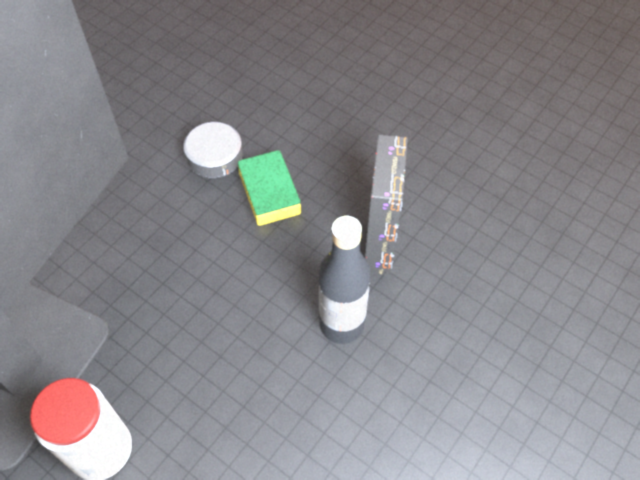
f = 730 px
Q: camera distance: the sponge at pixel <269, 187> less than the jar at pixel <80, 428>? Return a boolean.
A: False
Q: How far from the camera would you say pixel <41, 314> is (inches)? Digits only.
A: 37.7
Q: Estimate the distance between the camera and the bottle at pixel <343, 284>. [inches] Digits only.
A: 32.2
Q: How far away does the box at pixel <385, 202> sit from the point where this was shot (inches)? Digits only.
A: 33.7
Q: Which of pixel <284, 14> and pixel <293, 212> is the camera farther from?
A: pixel <284, 14>
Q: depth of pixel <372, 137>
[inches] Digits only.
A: 44.5
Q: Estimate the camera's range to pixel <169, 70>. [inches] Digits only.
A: 47.6
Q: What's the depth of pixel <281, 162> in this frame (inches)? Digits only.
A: 42.0
